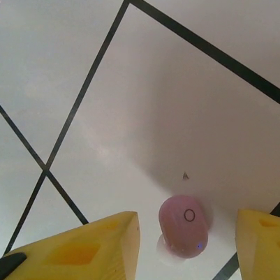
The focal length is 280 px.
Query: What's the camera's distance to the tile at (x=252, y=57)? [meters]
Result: 0.092 meters
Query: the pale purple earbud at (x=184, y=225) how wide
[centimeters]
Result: 1.6 centimeters
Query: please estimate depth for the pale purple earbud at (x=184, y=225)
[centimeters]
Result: 9.2 centimeters
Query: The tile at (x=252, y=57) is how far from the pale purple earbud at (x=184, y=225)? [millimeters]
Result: 61 millimeters
